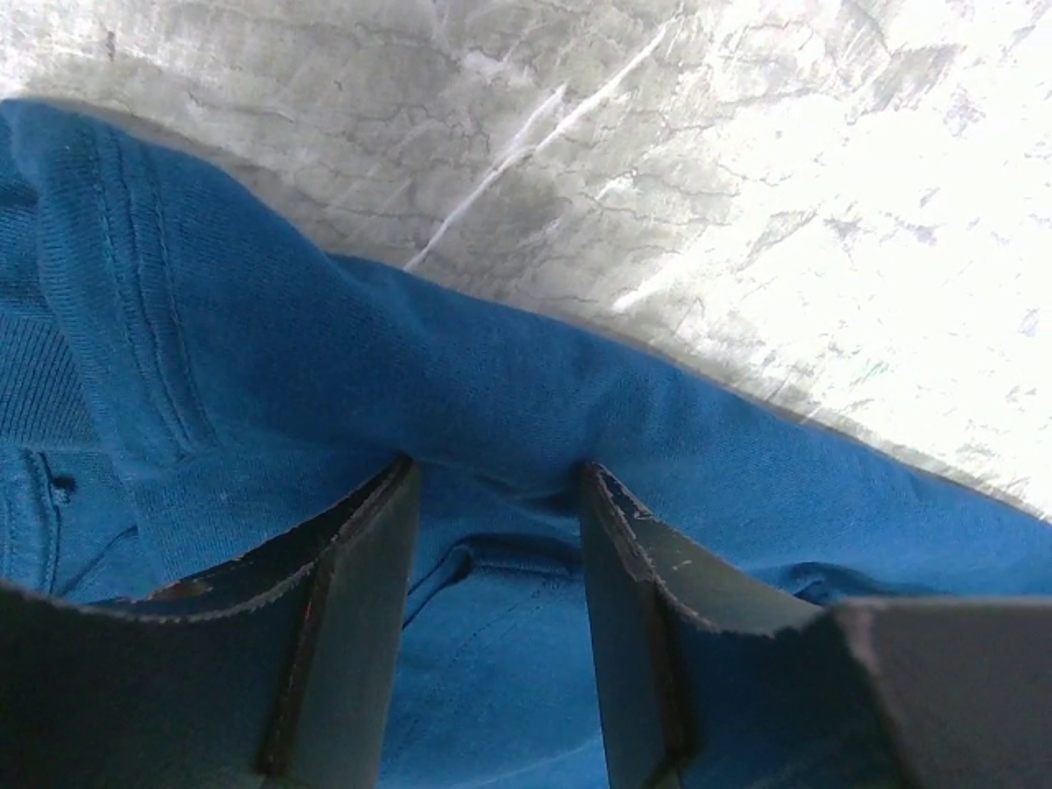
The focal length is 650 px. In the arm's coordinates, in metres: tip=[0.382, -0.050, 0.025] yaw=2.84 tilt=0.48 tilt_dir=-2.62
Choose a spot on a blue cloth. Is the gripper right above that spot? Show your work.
Blue cloth: pixel (209, 373)
Spot straight below the gripper: (498, 475)
Error right in the image: about -0.054 m
Error up in the image: about 0.036 m
Image right, in the arm's axes = (cos(yaw), sin(yaw)) = (cos(2.84), sin(2.84)) = (-0.955, 0.297)
Image up, in the arm's axes = (-sin(yaw), cos(yaw)) = (-0.297, -0.955)
Move = error right * image right + error up * image up = -0.054 * (-0.955, 0.297) + 0.036 * (-0.297, -0.955) = (0.041, -0.050) m
Goal = tip + move = (0.382, -0.050) + (0.041, -0.050) = (0.423, -0.100) m
Distance to move = sqrt(0.041^2 + (-0.050)^2) = 0.065 m
Lined up (within 0.02 m)? 0.065 >= 0.02, so no
